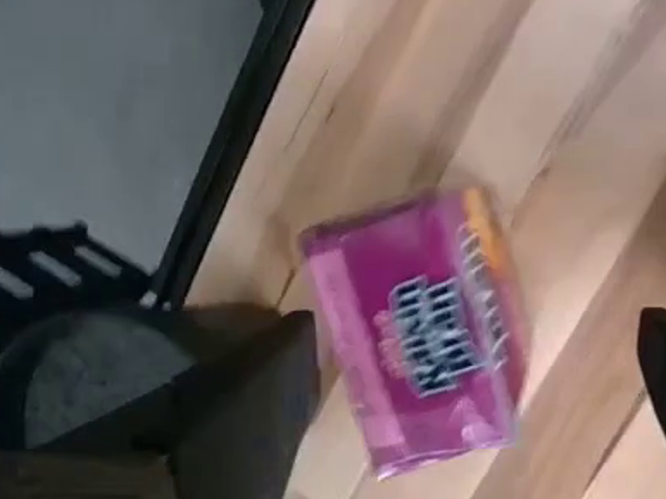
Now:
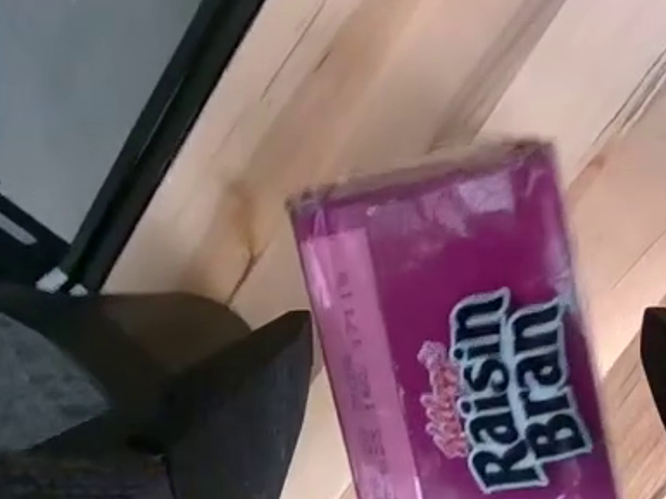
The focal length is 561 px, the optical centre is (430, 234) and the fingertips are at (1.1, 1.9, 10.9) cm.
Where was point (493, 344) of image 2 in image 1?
[418, 308]
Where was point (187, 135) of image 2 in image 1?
[233, 184]
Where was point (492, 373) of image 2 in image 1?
[420, 325]
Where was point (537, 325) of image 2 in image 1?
[443, 294]
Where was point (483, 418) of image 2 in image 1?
[416, 352]
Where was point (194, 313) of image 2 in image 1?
[247, 315]
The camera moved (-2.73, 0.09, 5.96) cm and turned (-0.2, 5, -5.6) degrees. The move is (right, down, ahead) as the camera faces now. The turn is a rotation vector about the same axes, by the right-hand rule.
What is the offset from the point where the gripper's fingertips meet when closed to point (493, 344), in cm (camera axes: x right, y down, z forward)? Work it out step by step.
In image 1: (418, 308)
Lens distortion: small
Corrected for the turn = (418, 308) rotated by (0.2, -5, 5.6) degrees = (362, 303)
Shift in x = 362 - 493 = -131 px
Pixels from centre = 362 - 430 = -68 px
Depth = (focal length × move right - pixels from centre × move ahead) / shift = (561 × (-2.73) - (-68) × 5.96) / (-131) = (-1531.53 - (-405.28)) / (-131) = -1126.25 / (-131) = 8.6 cm
Right of the camera = (x - centre x) × depth / focal length = (493 - 430) × 8.6 / 561 = 1.0 cm
Down from the camera = (y - centre y) × depth / focal length = (344 - 234) × 8.6 / 561 = 1.7 cm
From the fingertips = (right, down, depth) - fingertips = (1.0, 1.7, 8.6) - (1.1, 1.9, 10.9) = (-0.1, -0.2, -2.3) cm
Would the fingertips close on that exact spot? maybe
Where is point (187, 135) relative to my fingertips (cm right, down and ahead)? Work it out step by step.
In image 1: (233, 184)
Lens distortion: small
Corrected for the turn = (233, 184) rotated by (0.2, -5, 5.6) degrees = (182, 158)
Shift in y = 158 - 135 = 23 px
Pixels from centre = 158 - 234 = -76 px
Depth = (focal length × move down - pixels from centre × move ahead) / shift = (561 × 0.09 - (-76) × 5.96) / 23 = (50.49 - (-452.96)) / 23 = 503.45 / 23 = 21.9 cm
Right of the camera = (x - centre x) × depth / focal length = (187 - 430) × 21.9 / 561 = -9.5 cm
Down from the camera = (y - centre y) × depth / focal length = (135 - 234) × 21.9 / 561 = -3.9 cm
From the fingertips = (right, down, depth) - fingertips = (-9.5, -3.9, 21.9) - (1.1, 1.9, 10.9) = (-10.6, -5.8, 11.0) cm
Would the fingertips close on that exact spot? no
